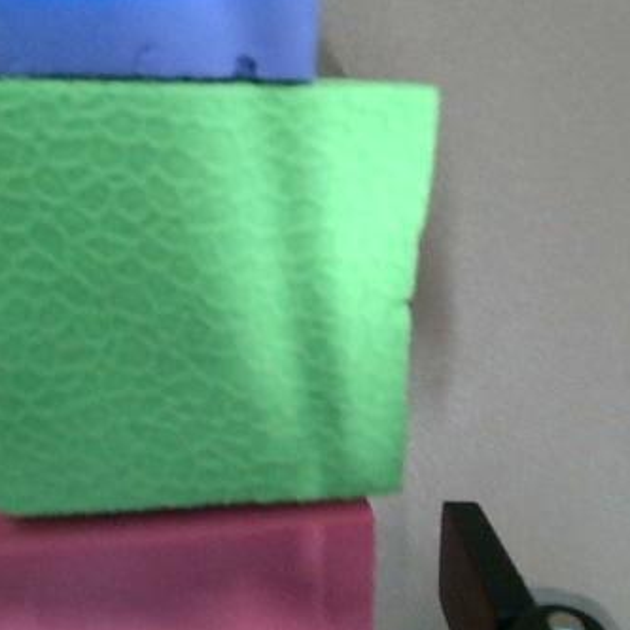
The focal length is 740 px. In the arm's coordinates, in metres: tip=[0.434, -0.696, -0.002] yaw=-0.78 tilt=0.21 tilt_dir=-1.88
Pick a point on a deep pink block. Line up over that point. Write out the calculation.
Deep pink block: at (205, 608)
Where the gripper would land: (225, 514)
Error right in the picture ≈ -0.003 m
Error up in the picture ≈ 0.029 m, after correcting for the viewing angle (in raw pixels, the point is below the landing spot)
Picture right, in the arm's axes = (cos(yaw), sin(yaw)) = (cos(-0.78), sin(-0.78)) = (0.711, -0.703)
Picture up, in the arm's axes = (-sin(yaw), cos(yaw)) = (0.703, 0.711)
Move = error right * picture right + error up * picture up = -0.003 * (0.711, -0.703) + 0.029 * (0.703, 0.711) = (0.018, 0.023) m
Goal = tip + move = (0.434, -0.696) + (0.018, 0.023) = (0.452, -0.673) m
Distance to move = sqrt(0.018^2 + 0.023^2) = 0.029 m
Already lined up (within 0.02 m)? 0.029 >= 0.02, so no
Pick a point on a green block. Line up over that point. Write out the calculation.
Green block: at (201, 245)
Where the gripper would land: (225, 514)
Error right in the picture ≈ -0.002 m
Error up in the picture ≈ 0.081 m
Picture right, in the arm's axes = (cos(yaw), sin(yaw)) = (cos(-0.78), sin(-0.78)) = (0.711, -0.703)
Picture up, in the arm's axes = (-sin(yaw), cos(yaw)) = (0.703, 0.711)
Move = error right * picture right + error up * picture up = -0.002 * (0.711, -0.703) + 0.081 * (0.703, 0.711) = (0.056, 0.059) m
Goal = tip + move = (0.434, -0.696) + (0.056, 0.059) = (0.490, -0.637) m
Distance to move = sqrt(0.056^2 + 0.059^2) = 0.081 m
Already lined up (within 0.02 m)? 0.081 >= 0.02, so no
